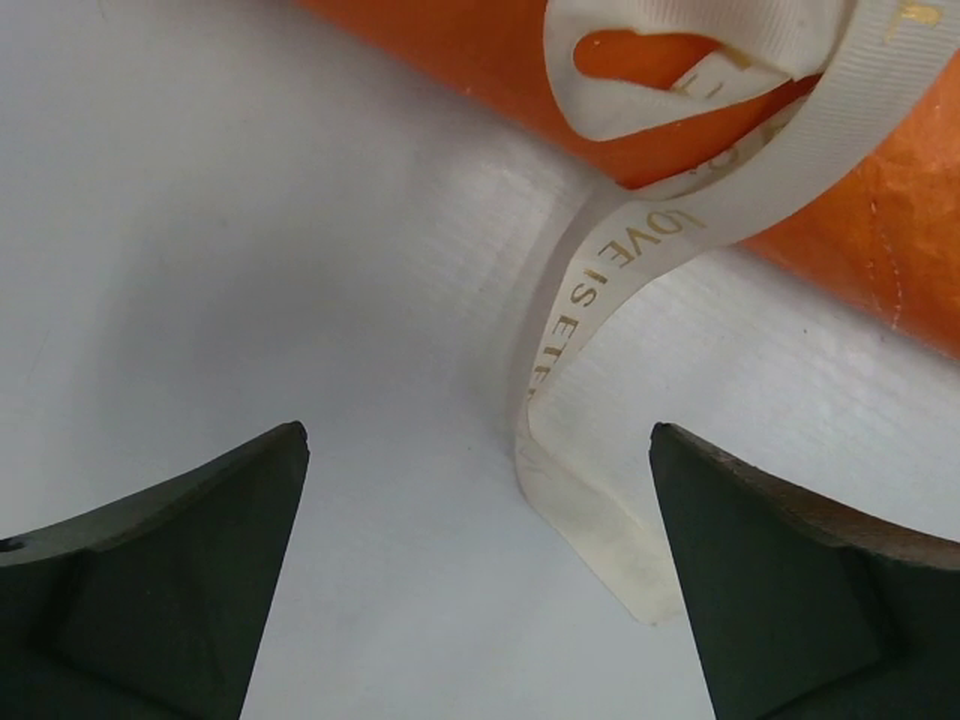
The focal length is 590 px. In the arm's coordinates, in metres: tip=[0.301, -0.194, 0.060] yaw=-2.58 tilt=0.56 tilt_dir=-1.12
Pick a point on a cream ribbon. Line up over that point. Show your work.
Cream ribbon: pixel (878, 51)
Spot straight below the gripper: (468, 379)
Gap right in the picture ≈ 0.061 m
Gap up in the picture ≈ 0.082 m
Picture right, in the arm's axes = (cos(yaw), sin(yaw)) = (cos(-2.58), sin(-2.58)) = (-0.846, -0.533)
Picture up, in the arm's axes = (-sin(yaw), cos(yaw)) = (0.533, -0.846)
Move = gap right * picture right + gap up * picture up = 0.061 * (-0.846, -0.533) + 0.082 * (0.533, -0.846) = (-0.008, -0.102) m
New position = tip + move = (0.301, -0.194) + (-0.008, -0.102) = (0.293, -0.296) m
Length of the move = sqrt((-0.008)^2 + (-0.102)^2) = 0.102 m
Lined up already (within 0.02 m)? 0.102 >= 0.02, so no
